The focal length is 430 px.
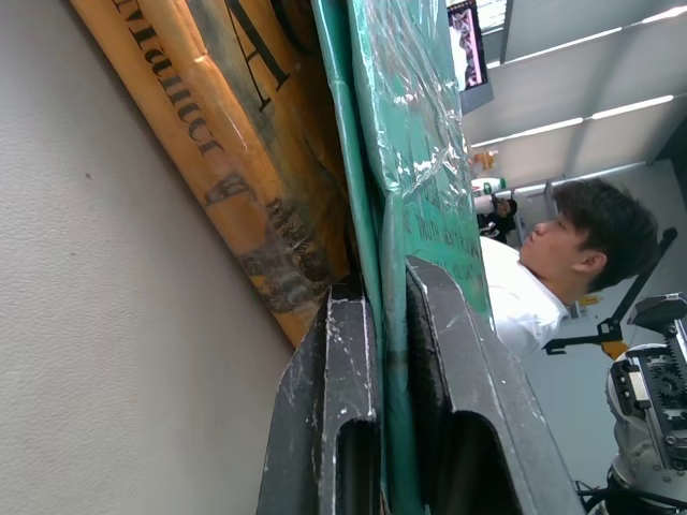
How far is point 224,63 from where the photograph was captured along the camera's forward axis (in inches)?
4.03

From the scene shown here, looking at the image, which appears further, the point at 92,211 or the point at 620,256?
the point at 620,256

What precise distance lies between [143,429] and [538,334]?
88.3cm

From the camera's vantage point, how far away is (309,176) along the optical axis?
0.385 feet

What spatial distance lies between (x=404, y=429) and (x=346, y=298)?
24 mm

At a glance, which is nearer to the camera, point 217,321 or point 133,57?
point 133,57

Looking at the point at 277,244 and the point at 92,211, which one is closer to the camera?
the point at 92,211

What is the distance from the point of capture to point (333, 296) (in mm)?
75

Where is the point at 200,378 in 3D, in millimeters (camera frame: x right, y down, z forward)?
(-36, 30, 106)

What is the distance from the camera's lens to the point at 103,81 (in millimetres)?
96

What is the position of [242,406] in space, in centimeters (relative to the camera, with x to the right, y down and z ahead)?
(-2.8, 4.1, 11.8)

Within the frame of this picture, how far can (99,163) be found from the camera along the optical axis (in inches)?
3.60

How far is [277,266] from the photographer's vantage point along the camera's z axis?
0.398ft

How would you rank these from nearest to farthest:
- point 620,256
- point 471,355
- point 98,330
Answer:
point 471,355
point 98,330
point 620,256

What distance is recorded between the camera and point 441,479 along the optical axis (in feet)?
0.206

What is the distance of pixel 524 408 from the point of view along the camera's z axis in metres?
0.060

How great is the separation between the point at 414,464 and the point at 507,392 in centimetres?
2.0

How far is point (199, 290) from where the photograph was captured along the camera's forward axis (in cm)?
11.0

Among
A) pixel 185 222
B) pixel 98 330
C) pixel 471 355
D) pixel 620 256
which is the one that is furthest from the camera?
pixel 620 256

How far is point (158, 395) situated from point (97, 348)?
0.74 inches

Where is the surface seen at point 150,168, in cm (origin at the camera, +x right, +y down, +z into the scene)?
(-4.8, -2.2, 10.4)
